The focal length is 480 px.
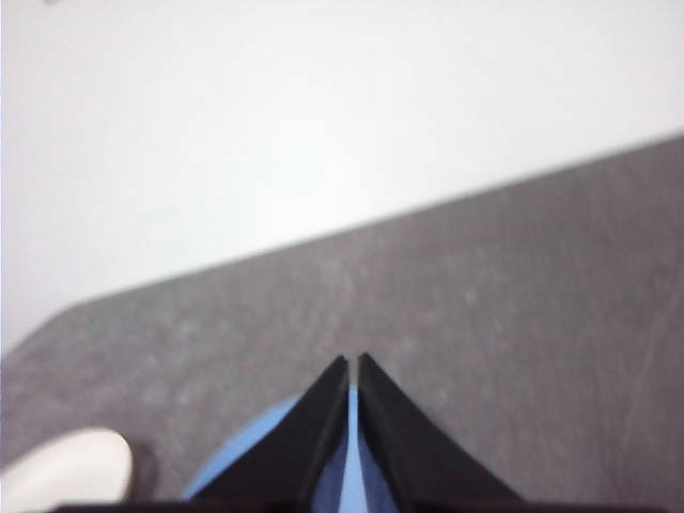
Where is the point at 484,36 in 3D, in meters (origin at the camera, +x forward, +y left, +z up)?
(0.643, -0.178, 0.290)

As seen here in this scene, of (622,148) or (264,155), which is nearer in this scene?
(622,148)

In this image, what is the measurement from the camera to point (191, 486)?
1.232 feet

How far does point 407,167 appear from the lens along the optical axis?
2.431 feet

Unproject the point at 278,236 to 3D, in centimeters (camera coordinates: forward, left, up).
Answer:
(83.5, 12.5, 3.2)

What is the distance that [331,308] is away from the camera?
586 mm

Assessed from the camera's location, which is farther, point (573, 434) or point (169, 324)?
point (169, 324)

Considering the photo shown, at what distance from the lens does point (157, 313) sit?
77.8 centimetres

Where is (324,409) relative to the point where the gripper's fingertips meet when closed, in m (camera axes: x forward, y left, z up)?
(-0.031, 0.006, 0.000)

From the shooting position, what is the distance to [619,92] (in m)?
0.65

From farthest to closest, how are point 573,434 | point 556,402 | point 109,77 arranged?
point 109,77
point 556,402
point 573,434

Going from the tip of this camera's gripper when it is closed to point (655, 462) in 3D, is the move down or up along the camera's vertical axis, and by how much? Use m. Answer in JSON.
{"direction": "down", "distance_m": 0.092}

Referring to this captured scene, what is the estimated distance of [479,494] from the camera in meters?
0.07

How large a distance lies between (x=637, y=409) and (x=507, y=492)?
0.31 metres

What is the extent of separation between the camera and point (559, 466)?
30.3cm

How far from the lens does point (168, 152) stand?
79.4 cm

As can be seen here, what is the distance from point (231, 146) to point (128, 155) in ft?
0.60

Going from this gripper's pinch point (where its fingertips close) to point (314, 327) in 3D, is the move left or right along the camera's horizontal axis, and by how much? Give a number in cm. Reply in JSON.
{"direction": "left", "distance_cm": 4.3}

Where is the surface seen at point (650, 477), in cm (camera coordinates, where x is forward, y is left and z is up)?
(27.6, -17.2, -12.8)

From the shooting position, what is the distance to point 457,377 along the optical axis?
403 millimetres

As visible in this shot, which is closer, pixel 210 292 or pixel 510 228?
pixel 510 228

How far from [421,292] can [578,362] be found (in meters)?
0.20

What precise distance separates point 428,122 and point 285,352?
1.289 ft

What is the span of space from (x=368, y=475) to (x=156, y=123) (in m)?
0.79

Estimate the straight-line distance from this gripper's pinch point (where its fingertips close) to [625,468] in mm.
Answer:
249

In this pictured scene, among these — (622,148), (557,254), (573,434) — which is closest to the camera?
(573,434)

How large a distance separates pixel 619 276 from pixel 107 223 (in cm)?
81.8
